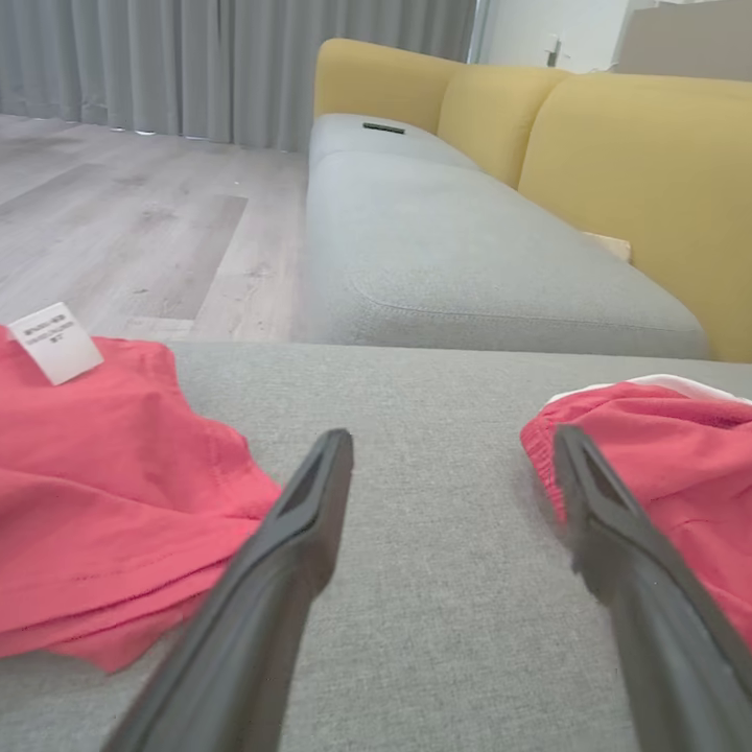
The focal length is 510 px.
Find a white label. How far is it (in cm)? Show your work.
Location: (48, 332)
Edges: (34, 313), (80, 373)
Span in pixels = √((80 − 34)² + (373 − 313)²) = 76 px
True span ≈ 3.3 cm
Depth = focal length × true span / span in pixels = 510 × 3.3 / 76 = 22.1 cm
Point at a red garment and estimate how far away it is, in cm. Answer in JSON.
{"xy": [29, 513], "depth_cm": 17.6}
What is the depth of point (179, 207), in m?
1.886
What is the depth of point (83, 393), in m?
0.223
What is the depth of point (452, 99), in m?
2.375
